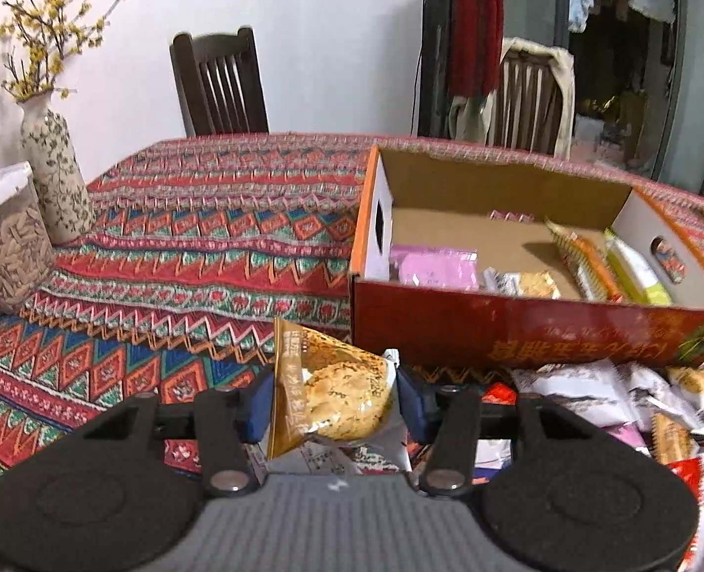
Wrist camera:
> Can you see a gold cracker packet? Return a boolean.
True
